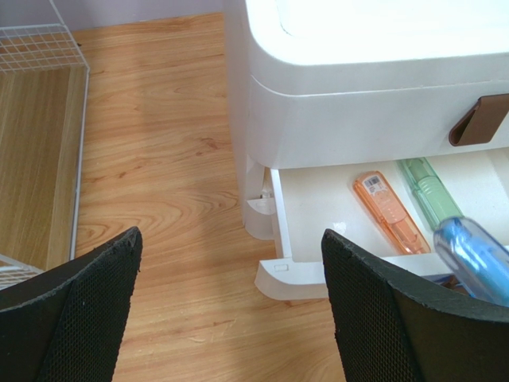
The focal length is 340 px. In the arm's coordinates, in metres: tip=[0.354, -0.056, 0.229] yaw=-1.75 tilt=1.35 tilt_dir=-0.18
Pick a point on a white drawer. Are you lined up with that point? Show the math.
White drawer: at (506, 182)
Going straight down, the gripper lands at: (237, 311)
Gap right in the image ~ 0.243 m
Gap up in the image ~ 0.098 m
Image right, in the arm's axes = (cos(yaw), sin(yaw)) = (cos(-1.75), sin(-1.75)) = (-0.178, -0.984)
Image up, in the arm's axes = (-sin(yaw), cos(yaw)) = (0.984, -0.178)
Move = gap right * image right + gap up * image up = 0.243 * (-0.178, -0.984) + 0.098 * (0.984, -0.178) = (0.053, -0.257) m
New position = tip + move = (0.354, -0.056) + (0.053, -0.257) = (0.407, -0.313) m
Length of the move = sqrt(0.053**2 + (-0.257)**2) = 0.262 m
Lined up (within 0.02 m)? 0.262 >= 0.02, so no
